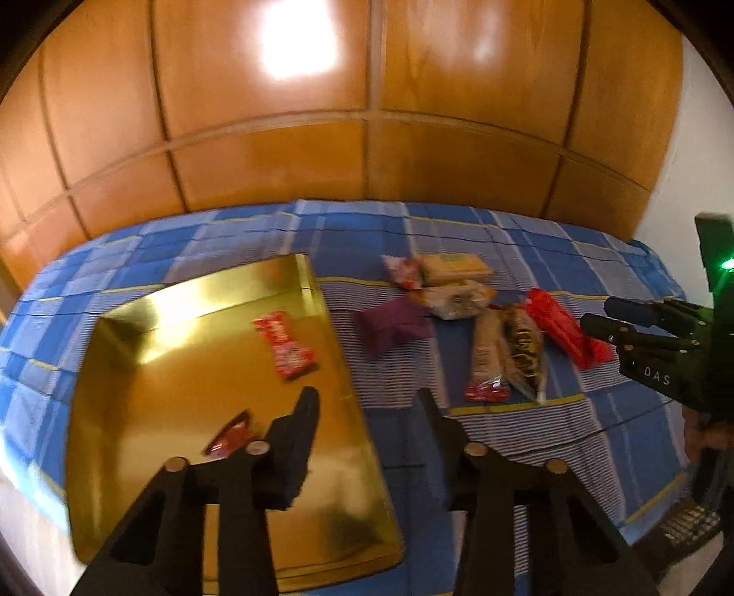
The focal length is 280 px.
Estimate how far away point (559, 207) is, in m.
0.484
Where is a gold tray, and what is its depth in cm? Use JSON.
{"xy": [151, 389], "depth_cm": 22.5}
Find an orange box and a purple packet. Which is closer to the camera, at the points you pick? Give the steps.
Orange box: pixel (454, 268), depth ≈ 32.1 cm
Purple packet: pixel (392, 326), depth ≈ 24.8 cm
Comparison: 24.8 < 32.1
Closer: purple packet
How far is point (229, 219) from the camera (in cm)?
42.3
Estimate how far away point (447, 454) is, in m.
0.076
